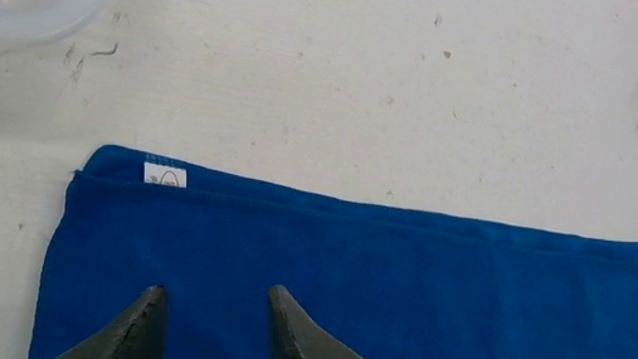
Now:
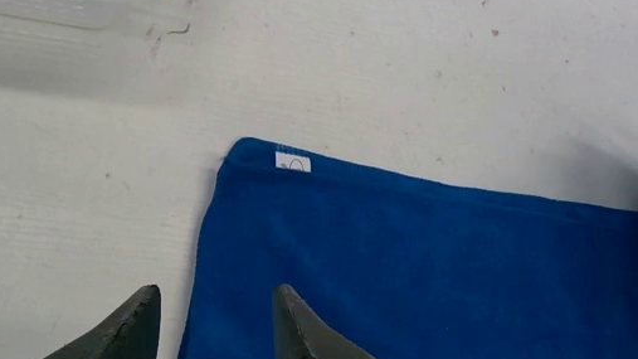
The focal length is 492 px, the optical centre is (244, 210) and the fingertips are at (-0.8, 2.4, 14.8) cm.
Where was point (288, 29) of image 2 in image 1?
[231, 50]
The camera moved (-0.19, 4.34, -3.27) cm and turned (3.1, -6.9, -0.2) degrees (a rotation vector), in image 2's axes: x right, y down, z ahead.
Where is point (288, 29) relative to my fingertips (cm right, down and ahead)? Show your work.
In image 1: (231, 50)
Lens distortion: small
Corrected for the turn = (231, 50) rotated by (-3.1, 6.9, 0.2) degrees = (291, 78)
Parallax in y = 78 - 29 = 49 px
Pixels from centre = 78 - 210 = -132 px
Depth = (focal length · move down - pixels from centre · move ahead) / parallax = (492 · 4.34 - (-132) · (-3.27)) / 49 = (2135.28 - 431.64) / 49 = 1703.64 / 49 = 34.8 cm
Right of the camera = (x - centre x) · depth / focal length = (288 - 244) · 34.8 / 492 = 3.1 cm
Down from the camera = (y - centre y) · depth / focal length = (29 - 210) · 34.8 / 492 = -12.8 cm
Offset = (right, down, depth) - fingertips = (3.1, -12.8, 34.8) - (-0.8, 2.4, 14.8) = (3.9, -15.2, 20.0) cm
Would closing now pinch that exact spot? no
